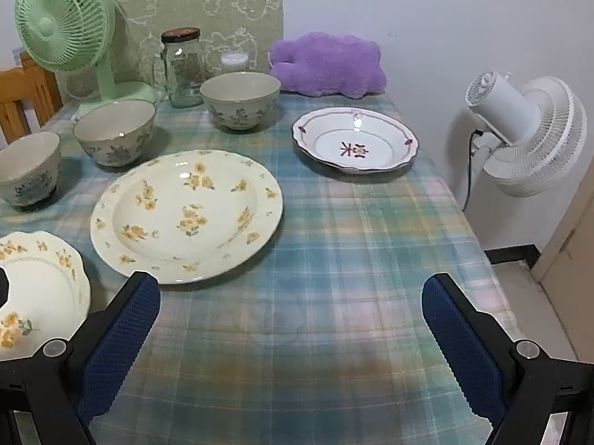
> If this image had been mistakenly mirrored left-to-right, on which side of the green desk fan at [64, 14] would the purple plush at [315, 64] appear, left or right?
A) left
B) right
A
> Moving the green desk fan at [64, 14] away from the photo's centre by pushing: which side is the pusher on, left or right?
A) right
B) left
A
